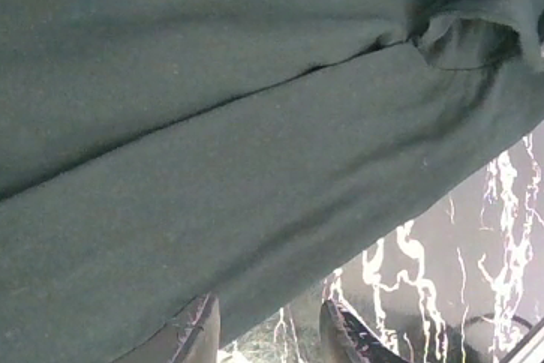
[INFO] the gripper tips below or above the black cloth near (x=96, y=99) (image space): Below.
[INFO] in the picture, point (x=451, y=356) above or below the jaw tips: Below.
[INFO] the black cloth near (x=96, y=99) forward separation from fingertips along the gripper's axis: 126 mm.
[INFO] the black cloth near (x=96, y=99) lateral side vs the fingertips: Left.
